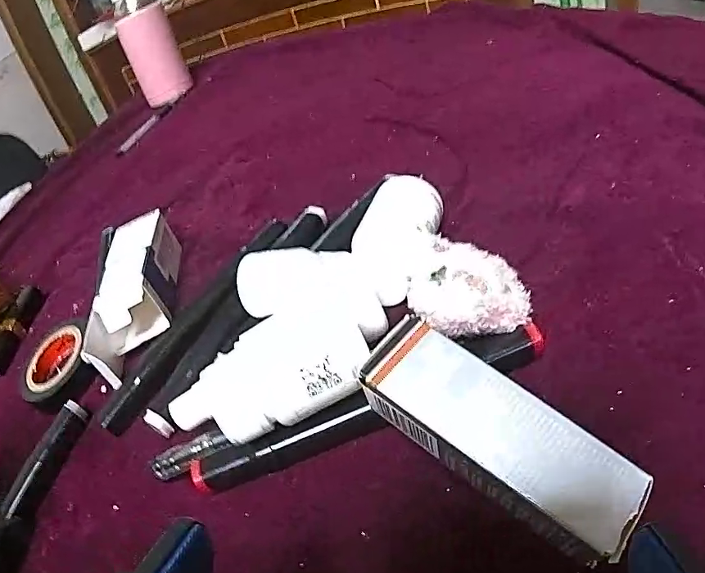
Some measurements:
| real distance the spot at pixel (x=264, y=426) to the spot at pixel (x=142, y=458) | 0.08 meters |
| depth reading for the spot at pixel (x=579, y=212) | 0.25 meters |
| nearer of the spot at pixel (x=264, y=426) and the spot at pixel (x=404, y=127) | The spot at pixel (x=264, y=426) |
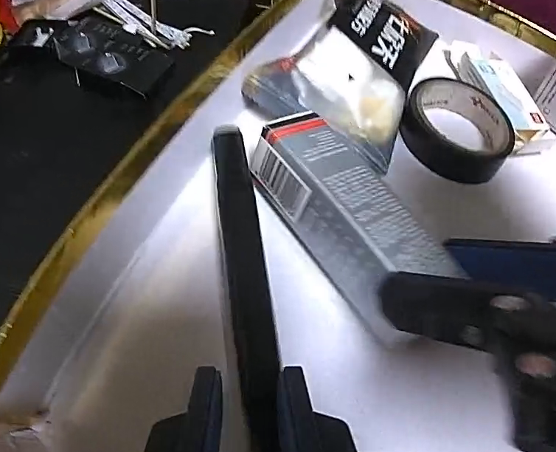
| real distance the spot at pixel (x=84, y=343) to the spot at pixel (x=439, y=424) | 0.13 meters |
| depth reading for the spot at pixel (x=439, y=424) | 0.15 meters |
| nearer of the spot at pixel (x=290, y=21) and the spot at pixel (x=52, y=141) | The spot at pixel (x=290, y=21) |
